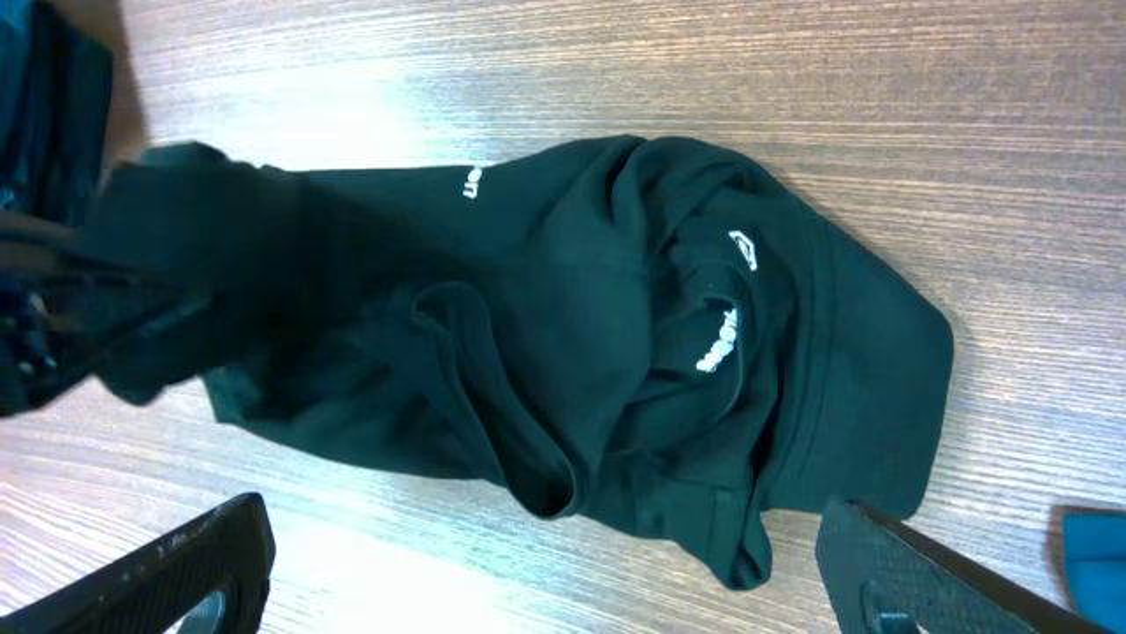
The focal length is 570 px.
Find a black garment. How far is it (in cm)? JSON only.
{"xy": [581, 324], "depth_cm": 26.5}
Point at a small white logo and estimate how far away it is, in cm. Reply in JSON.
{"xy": [741, 238], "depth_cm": 23.5}
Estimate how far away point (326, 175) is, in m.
0.353
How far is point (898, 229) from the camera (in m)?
0.259
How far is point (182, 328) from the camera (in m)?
0.247
